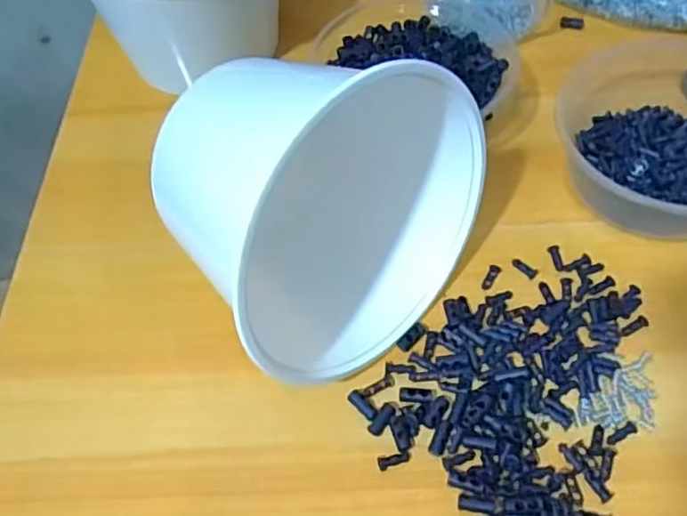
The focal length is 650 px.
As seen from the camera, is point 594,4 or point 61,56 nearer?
point 594,4

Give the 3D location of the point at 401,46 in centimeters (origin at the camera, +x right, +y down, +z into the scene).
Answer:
(4.1, -14.8, 45.5)

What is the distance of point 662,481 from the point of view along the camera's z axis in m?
0.331

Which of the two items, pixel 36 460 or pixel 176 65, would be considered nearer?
pixel 36 460

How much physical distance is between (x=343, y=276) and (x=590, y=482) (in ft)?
0.569

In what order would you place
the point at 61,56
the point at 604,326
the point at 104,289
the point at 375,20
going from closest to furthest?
the point at 604,326
the point at 104,289
the point at 375,20
the point at 61,56

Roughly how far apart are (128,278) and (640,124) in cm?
36.5

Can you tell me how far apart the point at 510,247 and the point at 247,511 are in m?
0.222

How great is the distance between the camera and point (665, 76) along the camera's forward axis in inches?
19.36

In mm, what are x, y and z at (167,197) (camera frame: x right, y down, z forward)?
(-95, -32, 351)

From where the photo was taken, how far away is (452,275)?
1.316 feet

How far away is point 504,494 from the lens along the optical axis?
0.329m

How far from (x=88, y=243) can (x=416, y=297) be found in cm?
22.9

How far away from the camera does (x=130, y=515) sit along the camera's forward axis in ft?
1.124

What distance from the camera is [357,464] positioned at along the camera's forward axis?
1.130ft

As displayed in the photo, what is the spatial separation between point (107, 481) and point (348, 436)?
0.133m

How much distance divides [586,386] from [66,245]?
0.343m

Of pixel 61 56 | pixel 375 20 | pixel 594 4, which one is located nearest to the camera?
pixel 375 20

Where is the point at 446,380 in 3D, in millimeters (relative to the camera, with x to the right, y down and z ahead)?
(58, 69, 367)

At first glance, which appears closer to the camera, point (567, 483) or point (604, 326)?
point (567, 483)

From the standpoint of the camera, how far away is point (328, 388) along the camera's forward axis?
365 millimetres

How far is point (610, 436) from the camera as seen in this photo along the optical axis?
343 millimetres

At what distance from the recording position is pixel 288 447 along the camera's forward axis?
35.5 centimetres
